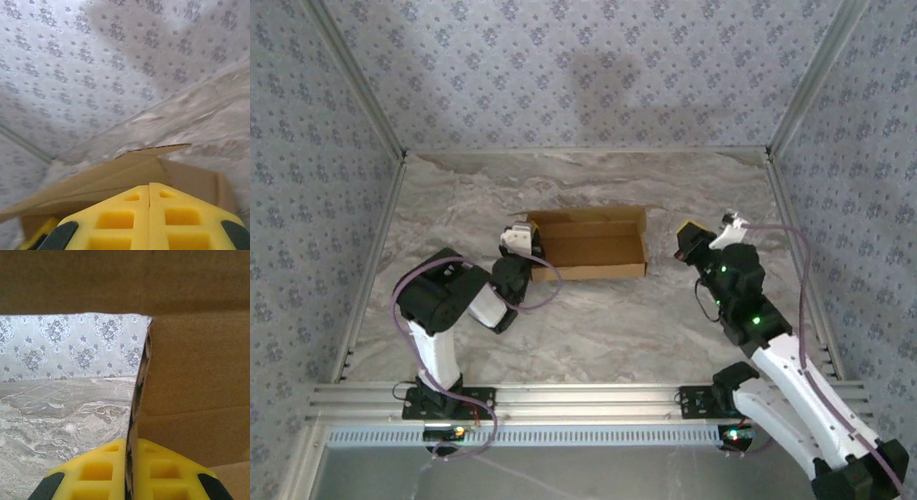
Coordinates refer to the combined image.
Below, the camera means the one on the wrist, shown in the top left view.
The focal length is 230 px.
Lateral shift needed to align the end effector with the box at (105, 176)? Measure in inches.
1.7 inches to the left
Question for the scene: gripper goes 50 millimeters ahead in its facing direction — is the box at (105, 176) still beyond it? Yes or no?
yes
